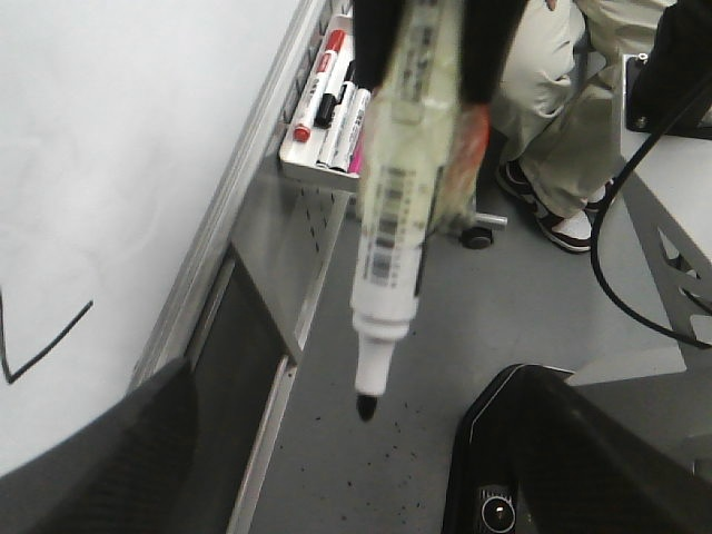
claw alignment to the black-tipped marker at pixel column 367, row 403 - right 0.3cm; down 0.7cm
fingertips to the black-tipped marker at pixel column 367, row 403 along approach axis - 0.9cm
